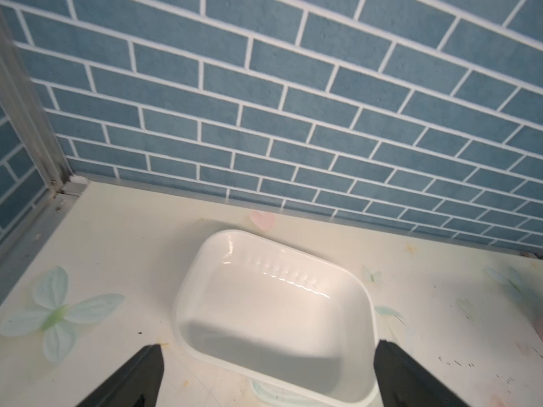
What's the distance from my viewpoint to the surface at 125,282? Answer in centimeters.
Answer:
31 centimeters
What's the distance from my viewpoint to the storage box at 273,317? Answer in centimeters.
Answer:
33 centimeters
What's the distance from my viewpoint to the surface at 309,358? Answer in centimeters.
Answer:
30 centimeters
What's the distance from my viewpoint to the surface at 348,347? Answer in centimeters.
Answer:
32 centimeters
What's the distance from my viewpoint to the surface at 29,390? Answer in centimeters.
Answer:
21 centimeters
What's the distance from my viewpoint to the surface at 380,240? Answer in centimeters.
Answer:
50 centimeters
